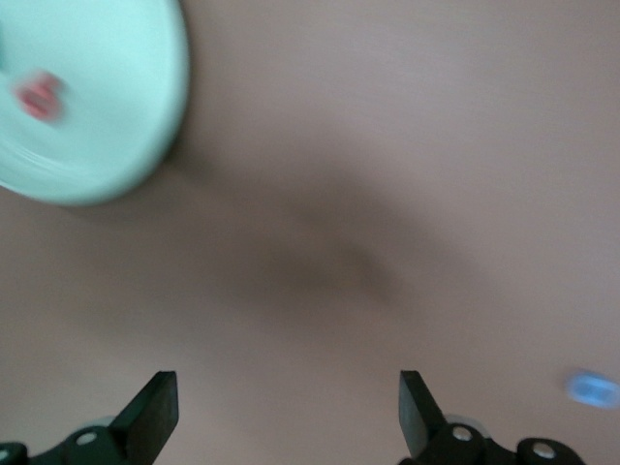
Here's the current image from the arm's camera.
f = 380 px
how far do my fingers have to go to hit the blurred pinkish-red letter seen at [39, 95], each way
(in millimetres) left: 183 millimetres, then up: 153 millimetres, then forward: 112 millimetres
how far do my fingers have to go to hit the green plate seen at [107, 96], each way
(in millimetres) left: 134 millimetres, then up: 151 millimetres, then forward: 109 millimetres
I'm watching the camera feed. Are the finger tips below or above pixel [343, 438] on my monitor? above
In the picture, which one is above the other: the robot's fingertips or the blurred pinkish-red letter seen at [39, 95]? the blurred pinkish-red letter seen at [39, 95]
